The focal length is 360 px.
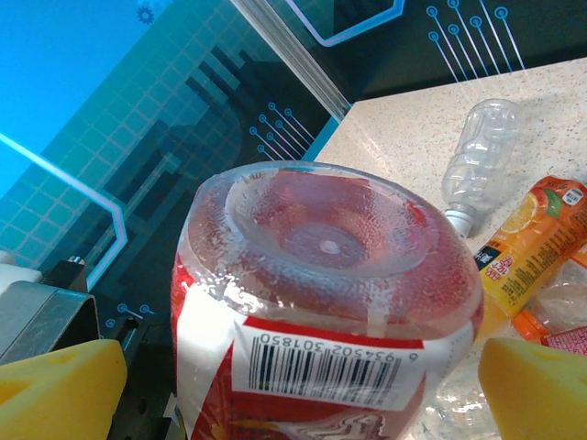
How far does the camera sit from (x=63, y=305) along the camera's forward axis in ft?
0.356

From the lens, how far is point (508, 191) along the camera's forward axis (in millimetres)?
412

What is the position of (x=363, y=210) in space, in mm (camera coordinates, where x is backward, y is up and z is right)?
(-87, 3, 17)

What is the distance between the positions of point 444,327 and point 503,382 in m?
0.036

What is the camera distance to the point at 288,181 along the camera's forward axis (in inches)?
3.56

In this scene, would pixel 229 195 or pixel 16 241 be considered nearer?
pixel 229 195

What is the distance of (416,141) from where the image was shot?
584 mm

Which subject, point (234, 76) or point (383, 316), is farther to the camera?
point (234, 76)

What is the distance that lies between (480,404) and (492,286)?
102mm

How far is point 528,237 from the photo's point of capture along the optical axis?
30.4 centimetres

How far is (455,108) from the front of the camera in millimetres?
565

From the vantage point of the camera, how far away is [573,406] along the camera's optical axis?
0.207ft

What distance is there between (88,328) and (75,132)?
2.095 ft

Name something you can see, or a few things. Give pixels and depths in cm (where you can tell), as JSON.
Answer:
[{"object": "empty clear plastic bottle", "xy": [482, 156]}, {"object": "red-labelled plastic bottle", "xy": [321, 275], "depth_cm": 6.6}]

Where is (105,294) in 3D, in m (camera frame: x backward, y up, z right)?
(-0.699, -0.139, -0.372)

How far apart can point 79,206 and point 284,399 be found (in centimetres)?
70.9

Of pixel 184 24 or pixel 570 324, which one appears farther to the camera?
pixel 184 24

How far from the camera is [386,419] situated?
0.073 metres
